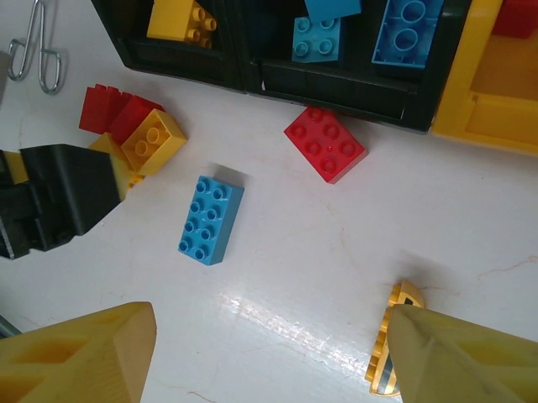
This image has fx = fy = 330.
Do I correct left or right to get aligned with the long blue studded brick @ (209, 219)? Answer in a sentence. In this image, the long blue studded brick @ (209, 219) sits on the gripper's left.
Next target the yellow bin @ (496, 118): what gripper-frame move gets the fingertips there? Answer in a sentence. To land the fingertips on the yellow bin, translate the gripper 4.3 inches to the right, 1.5 inches up and 3.6 inches forward.
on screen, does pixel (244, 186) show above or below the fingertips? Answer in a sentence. In the picture, pixel (244, 186) is above the fingertips.
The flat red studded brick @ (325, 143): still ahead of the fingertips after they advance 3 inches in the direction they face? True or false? True.
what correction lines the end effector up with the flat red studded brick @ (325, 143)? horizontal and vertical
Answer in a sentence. Pointing the fingers straight at the flat red studded brick @ (325, 143) calls for a shift of 1.4 inches to the right and 0.3 inches up.
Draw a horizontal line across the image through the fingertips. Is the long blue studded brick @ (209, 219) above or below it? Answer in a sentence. The long blue studded brick @ (209, 219) appears above the fingertips in the image.
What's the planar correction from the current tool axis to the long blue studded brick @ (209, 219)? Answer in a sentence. It's 1.8 inches to the left and 2.0 inches down in the gripper's frame.
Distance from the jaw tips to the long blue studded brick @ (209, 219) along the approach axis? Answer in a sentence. Along where the gripper points, the separation between its tips and the long blue studded brick @ (209, 219) is 5.7 inches.
